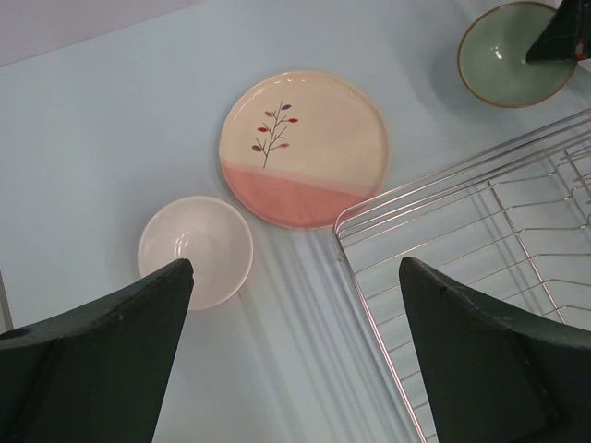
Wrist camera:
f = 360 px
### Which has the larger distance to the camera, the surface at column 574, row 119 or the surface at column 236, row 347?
The surface at column 574, row 119.

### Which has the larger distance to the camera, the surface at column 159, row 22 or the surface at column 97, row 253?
The surface at column 159, row 22.

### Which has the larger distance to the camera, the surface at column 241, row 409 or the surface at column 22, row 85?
The surface at column 22, row 85.

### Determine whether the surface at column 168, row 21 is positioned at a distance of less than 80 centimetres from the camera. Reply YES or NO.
YES.

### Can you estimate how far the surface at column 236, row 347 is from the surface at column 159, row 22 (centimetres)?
43.8 centimetres.

